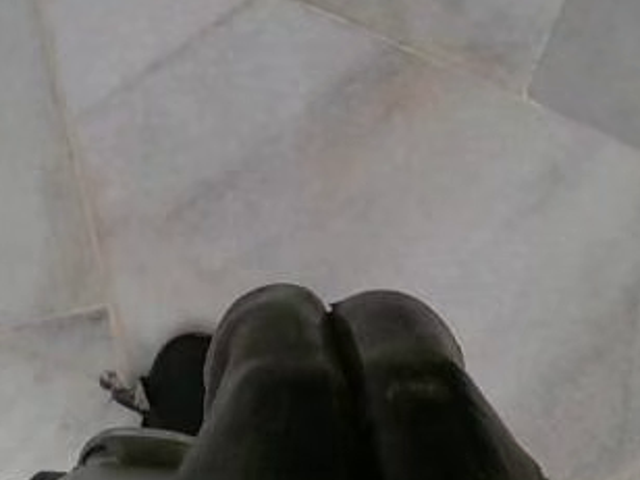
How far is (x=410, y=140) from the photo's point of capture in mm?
664

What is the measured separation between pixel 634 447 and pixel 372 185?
11.79 inches

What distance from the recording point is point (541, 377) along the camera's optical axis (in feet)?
2.19

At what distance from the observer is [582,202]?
26.67 inches

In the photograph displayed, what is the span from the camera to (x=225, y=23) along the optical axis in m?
0.65

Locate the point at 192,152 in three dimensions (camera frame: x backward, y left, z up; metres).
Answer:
(-0.647, 0.100, 0.067)

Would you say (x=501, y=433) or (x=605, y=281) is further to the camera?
(x=605, y=281)

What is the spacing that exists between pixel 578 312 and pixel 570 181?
105 mm

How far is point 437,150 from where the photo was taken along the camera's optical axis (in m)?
0.67

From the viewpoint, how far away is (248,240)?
0.65 metres

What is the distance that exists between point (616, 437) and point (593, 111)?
264 millimetres

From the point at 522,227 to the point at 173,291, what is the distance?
28.1cm

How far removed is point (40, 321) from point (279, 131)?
23.4 cm

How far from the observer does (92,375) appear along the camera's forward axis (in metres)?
0.63

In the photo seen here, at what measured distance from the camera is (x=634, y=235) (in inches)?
26.81

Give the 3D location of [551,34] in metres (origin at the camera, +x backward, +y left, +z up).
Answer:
(-0.679, -0.185, 0.164)

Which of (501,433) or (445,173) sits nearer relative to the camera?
(501,433)

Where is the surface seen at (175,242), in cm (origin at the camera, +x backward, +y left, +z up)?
(-64.2, 11.2, -0.2)

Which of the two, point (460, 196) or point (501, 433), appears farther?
point (460, 196)

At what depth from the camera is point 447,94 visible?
66.8cm

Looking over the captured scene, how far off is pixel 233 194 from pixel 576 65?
0.29 metres
